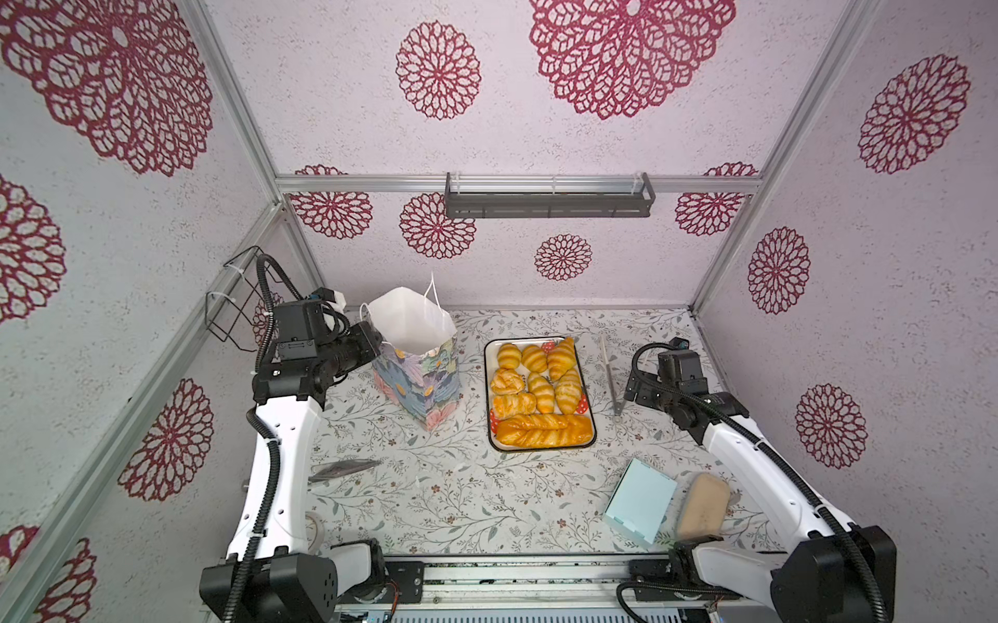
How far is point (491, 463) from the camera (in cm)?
91.8
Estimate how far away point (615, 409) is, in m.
0.988
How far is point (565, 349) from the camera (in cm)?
107.6
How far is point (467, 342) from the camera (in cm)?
115.8
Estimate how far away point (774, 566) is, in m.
0.502
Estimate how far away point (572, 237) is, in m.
1.098
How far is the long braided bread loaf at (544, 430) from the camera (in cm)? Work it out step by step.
Actual size ≈ 23.4 cm
Edges: (495, 430), (592, 430)
Size in pixels = 592 − 495 = 97 px
Focal length ≈ 390 px
Distance = focal length × actual size ÷ size in pixels = 390 × 23.4 ÷ 97 = 94.1 cm
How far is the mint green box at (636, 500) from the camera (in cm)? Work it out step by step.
Actual size ≈ 15.9 cm
Edges: (621, 533), (652, 468)
Size in pixels = √((652 − 621)² + (533 − 468)²) = 72 px
Distance = focal length × actual size ÷ size in pixels = 390 × 15.9 ÷ 72 = 86.1 cm
